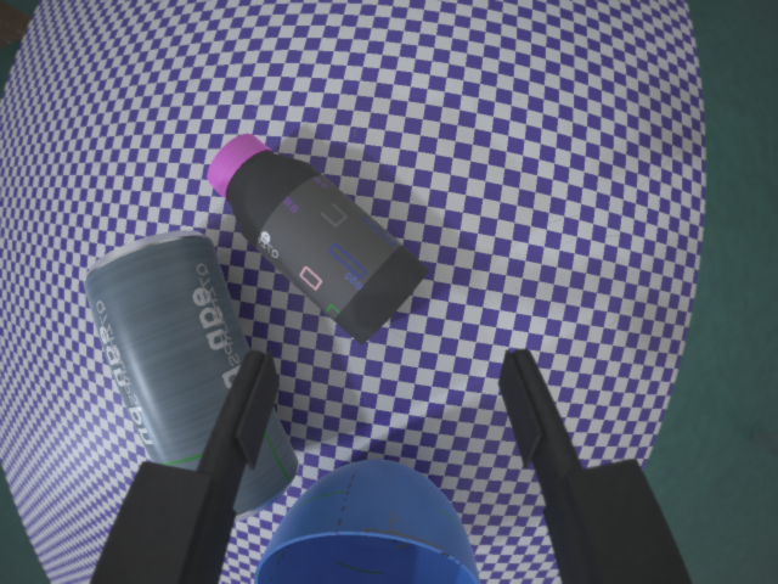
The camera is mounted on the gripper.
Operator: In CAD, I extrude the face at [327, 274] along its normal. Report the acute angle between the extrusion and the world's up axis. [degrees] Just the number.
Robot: 14
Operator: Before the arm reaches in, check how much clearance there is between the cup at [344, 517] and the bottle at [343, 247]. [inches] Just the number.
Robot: 2.3
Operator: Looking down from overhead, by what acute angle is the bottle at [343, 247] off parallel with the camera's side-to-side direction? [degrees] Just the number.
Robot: 42
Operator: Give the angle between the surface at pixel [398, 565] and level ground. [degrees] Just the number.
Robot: 69
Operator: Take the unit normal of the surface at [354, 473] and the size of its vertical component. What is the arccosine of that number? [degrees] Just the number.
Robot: 78
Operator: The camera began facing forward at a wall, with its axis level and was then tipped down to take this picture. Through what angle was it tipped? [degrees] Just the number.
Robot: 84
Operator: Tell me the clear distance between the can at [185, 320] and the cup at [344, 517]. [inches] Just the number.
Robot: 0.3
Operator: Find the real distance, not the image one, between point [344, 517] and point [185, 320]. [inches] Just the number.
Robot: 3.7
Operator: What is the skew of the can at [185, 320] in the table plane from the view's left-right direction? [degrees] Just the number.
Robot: 71
